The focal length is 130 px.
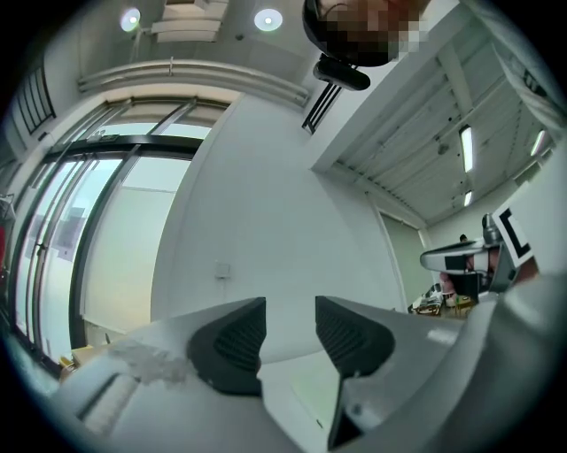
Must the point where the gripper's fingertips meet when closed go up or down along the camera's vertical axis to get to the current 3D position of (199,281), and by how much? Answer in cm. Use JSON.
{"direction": "down", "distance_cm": 21.8}

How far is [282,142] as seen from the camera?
4.946ft

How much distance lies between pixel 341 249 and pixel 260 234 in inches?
28.90

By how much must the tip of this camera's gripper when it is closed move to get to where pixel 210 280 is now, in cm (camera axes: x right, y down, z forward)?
(-42.3, 21.7, 52.1)

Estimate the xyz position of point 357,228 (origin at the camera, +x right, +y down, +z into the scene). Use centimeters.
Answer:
(78.0, -2.2, 139.3)

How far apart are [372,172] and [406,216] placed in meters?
1.89

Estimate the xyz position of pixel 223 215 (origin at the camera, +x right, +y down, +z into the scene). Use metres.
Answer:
(-0.418, -0.099, 0.815)

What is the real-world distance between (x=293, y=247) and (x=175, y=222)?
779 mm

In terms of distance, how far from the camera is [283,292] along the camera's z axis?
771 millimetres

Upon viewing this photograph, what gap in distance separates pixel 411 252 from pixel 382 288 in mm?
2206

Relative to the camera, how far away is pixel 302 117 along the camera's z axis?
241.6 centimetres

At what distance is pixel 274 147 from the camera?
4.551 ft

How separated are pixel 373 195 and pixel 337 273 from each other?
69.19 inches

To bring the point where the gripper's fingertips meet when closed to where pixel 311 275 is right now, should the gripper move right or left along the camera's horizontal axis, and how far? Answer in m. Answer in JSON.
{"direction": "right", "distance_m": 0.158}

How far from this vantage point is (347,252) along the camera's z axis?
1158 millimetres

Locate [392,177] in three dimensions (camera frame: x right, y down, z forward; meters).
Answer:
(1.815, -0.932, 1.883)

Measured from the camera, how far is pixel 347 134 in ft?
3.57

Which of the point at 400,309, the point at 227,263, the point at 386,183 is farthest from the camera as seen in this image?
the point at 386,183

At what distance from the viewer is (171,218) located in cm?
64.3

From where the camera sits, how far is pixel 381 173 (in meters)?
1.83

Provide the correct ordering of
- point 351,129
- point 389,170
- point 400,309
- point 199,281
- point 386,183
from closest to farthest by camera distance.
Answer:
point 199,281 → point 351,129 → point 400,309 → point 389,170 → point 386,183

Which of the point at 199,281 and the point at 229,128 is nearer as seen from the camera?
the point at 199,281

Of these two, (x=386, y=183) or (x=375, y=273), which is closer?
(x=375, y=273)

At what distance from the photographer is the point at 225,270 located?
0.67 m

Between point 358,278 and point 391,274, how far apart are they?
0.72 metres

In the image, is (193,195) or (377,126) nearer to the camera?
(193,195)

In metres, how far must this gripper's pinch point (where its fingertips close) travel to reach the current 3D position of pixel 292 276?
0.78
